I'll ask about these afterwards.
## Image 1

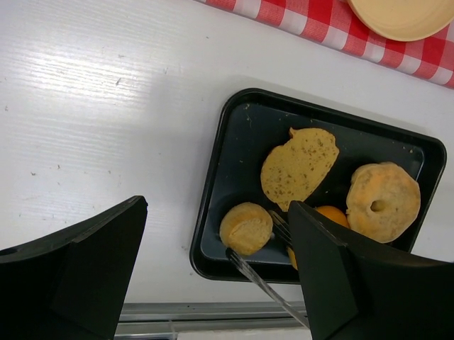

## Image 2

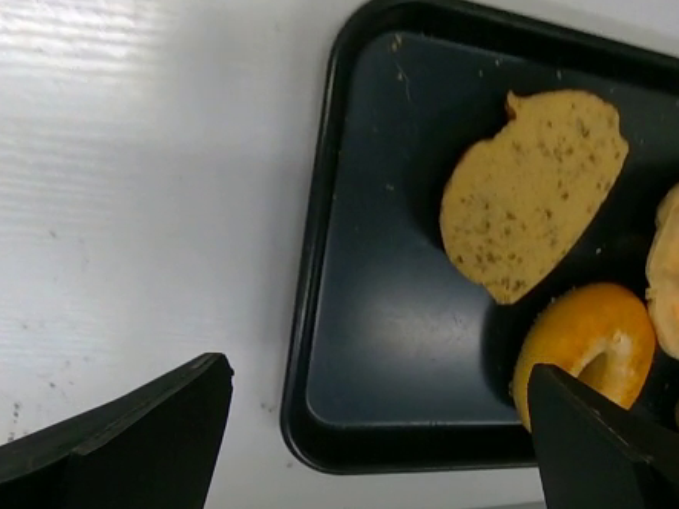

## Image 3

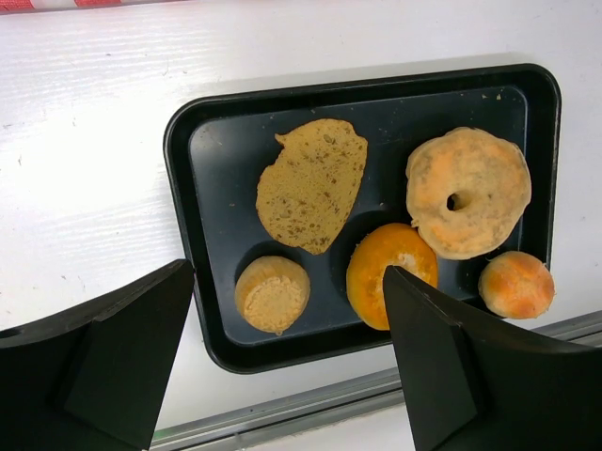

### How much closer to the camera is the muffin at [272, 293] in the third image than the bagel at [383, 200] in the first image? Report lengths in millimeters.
61 mm

